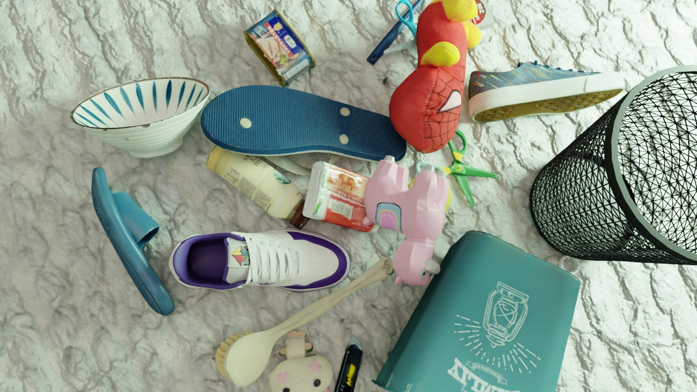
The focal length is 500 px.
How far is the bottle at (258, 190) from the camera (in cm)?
70.1
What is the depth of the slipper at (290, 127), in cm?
71.2
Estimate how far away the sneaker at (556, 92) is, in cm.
74.5
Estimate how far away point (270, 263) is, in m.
0.614
